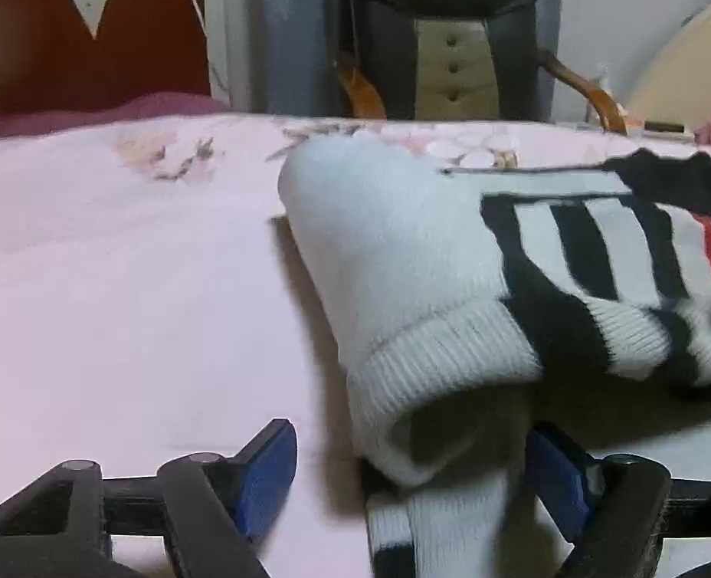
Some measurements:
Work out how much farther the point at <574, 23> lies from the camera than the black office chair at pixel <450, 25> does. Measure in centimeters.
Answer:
around 23 centimeters
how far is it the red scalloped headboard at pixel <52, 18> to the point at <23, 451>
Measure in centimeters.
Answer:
around 165 centimeters
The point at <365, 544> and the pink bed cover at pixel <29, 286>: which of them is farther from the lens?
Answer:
the pink bed cover at pixel <29, 286>
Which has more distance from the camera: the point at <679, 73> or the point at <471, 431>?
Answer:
the point at <679, 73>
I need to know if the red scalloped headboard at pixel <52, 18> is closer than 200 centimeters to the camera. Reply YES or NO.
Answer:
YES
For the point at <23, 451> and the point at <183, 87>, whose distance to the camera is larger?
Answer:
the point at <183, 87>
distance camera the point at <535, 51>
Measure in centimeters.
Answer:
around 125 centimeters
